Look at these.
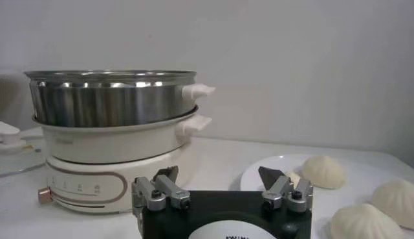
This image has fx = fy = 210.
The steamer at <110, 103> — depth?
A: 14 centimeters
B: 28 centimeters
B

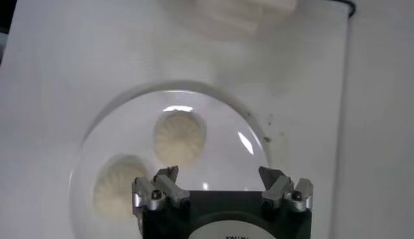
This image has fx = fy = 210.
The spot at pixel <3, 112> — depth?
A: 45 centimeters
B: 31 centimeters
B

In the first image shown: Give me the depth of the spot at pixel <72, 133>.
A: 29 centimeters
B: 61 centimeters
A

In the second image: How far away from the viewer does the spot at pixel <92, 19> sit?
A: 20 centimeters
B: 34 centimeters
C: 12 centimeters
B

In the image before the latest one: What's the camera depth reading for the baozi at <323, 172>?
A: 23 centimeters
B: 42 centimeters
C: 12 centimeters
B

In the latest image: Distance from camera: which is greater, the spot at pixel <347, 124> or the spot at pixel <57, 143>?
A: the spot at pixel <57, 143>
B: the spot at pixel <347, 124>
B

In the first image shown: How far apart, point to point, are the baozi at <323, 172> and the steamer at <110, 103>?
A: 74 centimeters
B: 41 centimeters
B

